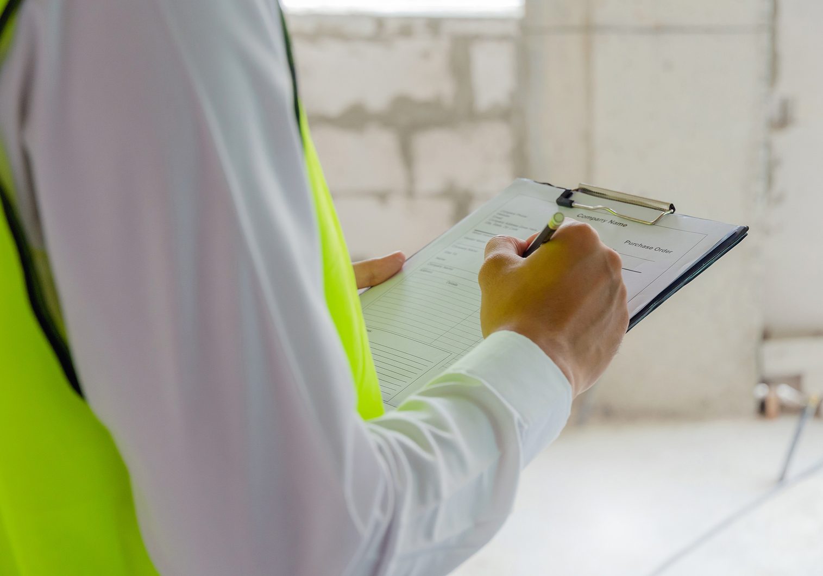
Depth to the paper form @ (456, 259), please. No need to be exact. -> 94 centimeters.
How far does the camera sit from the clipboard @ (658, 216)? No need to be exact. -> 90 centimeters.
